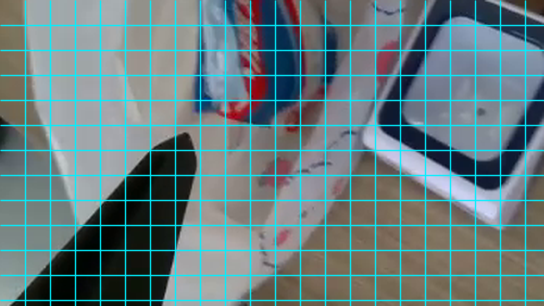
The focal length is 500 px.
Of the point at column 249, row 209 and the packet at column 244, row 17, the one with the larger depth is the point at column 249, row 209.
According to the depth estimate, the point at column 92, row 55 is 29.1 cm from the camera.
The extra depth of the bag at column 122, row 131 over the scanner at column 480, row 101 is 6.6 cm.
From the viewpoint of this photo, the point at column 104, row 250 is 9.3 cm away.
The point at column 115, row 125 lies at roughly 31.1 cm from the camera.
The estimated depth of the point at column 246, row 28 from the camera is 28.8 cm.
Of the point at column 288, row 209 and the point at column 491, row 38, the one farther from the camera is the point at column 288, row 209.
